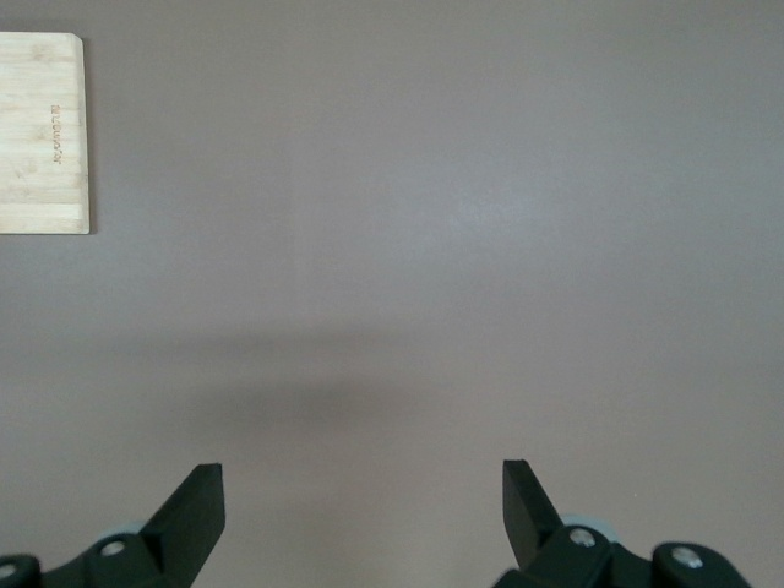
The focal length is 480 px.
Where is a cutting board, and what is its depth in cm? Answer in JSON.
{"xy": [44, 199], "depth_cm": 58.4}
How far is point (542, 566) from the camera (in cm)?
9.7
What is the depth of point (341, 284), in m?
0.603
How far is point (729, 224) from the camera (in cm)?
58.9
